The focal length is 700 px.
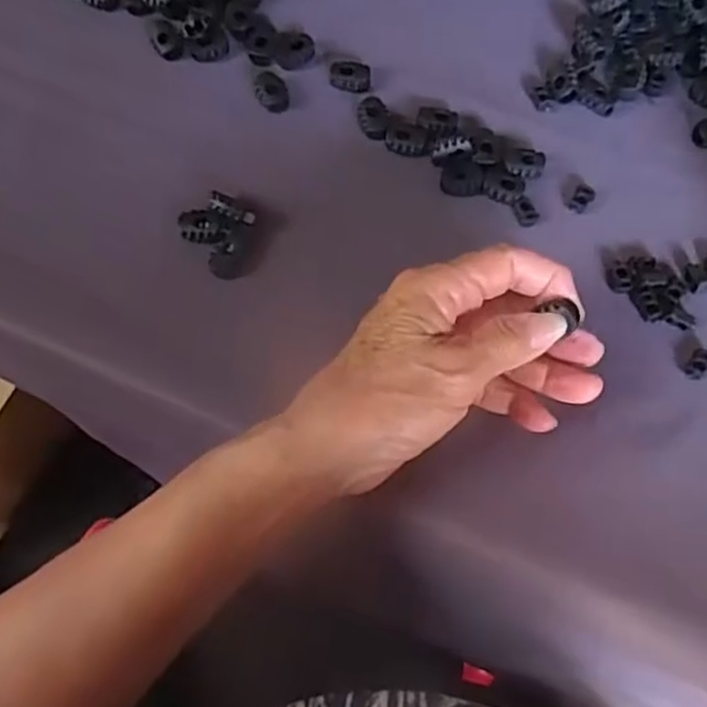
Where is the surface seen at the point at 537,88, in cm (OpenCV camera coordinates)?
(10.2, -14.7, 38.6)

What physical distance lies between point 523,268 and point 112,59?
0.279m

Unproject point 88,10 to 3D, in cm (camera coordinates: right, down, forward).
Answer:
(-15.7, -20.4, 41.7)

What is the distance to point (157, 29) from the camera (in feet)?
1.322

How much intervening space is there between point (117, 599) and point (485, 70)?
1.084ft

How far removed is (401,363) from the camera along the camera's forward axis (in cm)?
26.0

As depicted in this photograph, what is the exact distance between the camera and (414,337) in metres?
0.265

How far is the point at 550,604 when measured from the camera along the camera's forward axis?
331 millimetres

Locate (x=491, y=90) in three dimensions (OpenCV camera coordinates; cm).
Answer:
(7.7, -14.7, 39.0)

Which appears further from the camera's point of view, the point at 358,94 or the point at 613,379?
the point at 358,94

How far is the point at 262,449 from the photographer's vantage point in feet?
0.859

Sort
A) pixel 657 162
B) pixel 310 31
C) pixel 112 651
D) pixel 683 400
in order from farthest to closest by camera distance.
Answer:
pixel 310 31, pixel 657 162, pixel 683 400, pixel 112 651

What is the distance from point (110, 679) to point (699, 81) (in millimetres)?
409

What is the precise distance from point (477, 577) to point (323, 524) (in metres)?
0.085

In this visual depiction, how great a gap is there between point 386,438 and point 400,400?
0.015 metres

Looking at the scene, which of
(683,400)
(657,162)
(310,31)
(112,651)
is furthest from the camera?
(310,31)

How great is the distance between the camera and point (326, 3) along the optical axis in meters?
0.417

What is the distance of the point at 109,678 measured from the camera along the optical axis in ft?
0.873

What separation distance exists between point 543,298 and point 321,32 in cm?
22.3

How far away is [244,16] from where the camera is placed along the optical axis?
40.5cm

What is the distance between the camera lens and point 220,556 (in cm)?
26.6

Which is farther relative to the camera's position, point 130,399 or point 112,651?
point 130,399

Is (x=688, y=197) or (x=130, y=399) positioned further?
(x=130, y=399)
